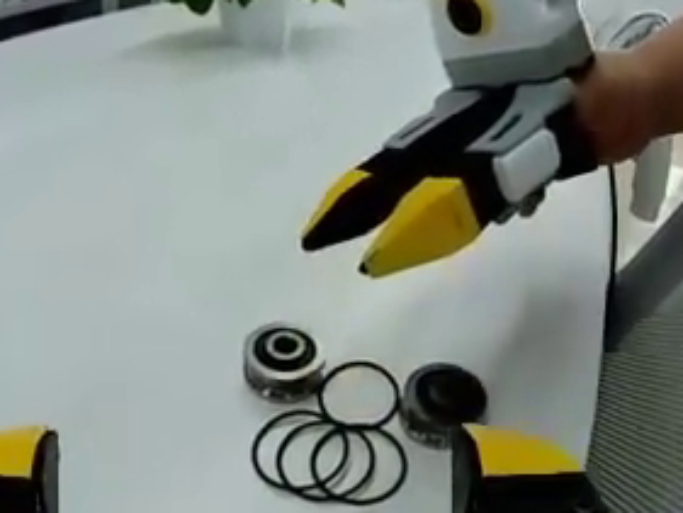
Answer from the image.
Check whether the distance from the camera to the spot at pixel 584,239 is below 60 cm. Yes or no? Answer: yes
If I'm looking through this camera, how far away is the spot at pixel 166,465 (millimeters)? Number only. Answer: 213
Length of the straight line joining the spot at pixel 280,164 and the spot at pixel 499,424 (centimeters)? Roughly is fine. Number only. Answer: 31
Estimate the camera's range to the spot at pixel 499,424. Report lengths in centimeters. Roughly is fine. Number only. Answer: 25
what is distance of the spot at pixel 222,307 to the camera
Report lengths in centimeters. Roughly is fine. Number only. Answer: 30
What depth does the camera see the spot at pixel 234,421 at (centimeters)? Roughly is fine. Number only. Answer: 24
